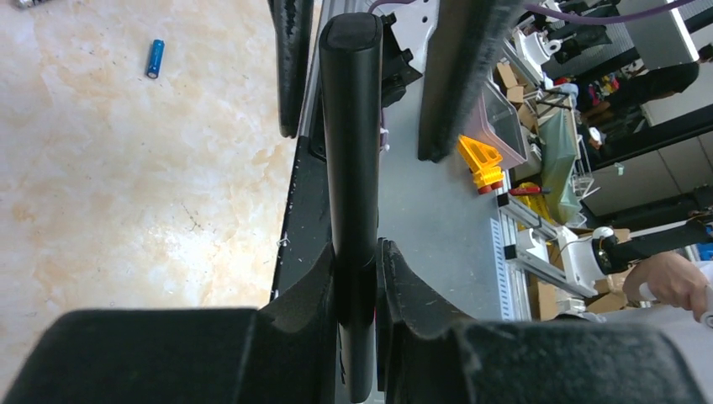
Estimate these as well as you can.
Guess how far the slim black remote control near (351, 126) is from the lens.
8.7 centimetres
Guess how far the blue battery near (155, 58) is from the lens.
36.0 centimetres
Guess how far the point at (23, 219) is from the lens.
25.9 centimetres
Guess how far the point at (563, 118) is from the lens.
270.4 centimetres
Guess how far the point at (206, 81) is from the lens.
40.1 centimetres
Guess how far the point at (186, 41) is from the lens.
39.9 centimetres
